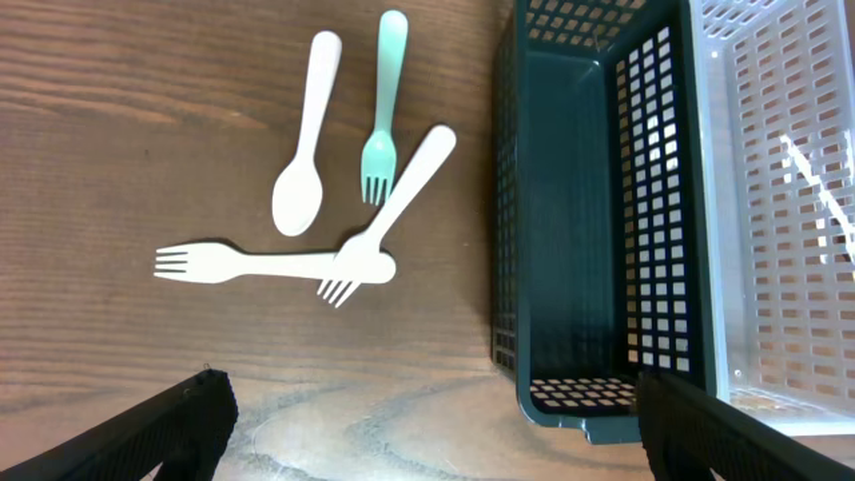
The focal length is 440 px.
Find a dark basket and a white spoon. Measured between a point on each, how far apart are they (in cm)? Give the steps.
Dark basket: pixel (604, 315), depth ~ 34.5 cm
White spoon: pixel (298, 191), depth ~ 30.4 cm
Difference across the image ~ 24.9 cm
Depth difference = 34.5 - 30.4 = 4.1 cm
Total distance = sqrt(difference across the image**2 + depth difference**2) = sqrt(24.9**2 + 4.1**2) = 25.2 cm
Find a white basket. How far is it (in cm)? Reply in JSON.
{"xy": [772, 55], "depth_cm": 35.6}
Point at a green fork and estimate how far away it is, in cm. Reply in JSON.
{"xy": [378, 152], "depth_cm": 32.3}
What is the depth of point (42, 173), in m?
0.282
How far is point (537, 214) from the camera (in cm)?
34.5
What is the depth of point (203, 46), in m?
0.313
